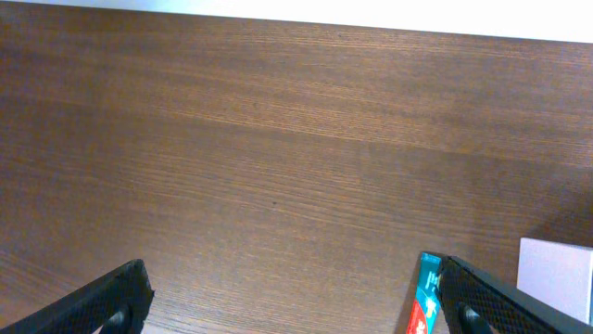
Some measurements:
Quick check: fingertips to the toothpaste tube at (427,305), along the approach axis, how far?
15.4 cm
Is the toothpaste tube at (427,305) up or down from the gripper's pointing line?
down
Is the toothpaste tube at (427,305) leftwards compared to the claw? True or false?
false
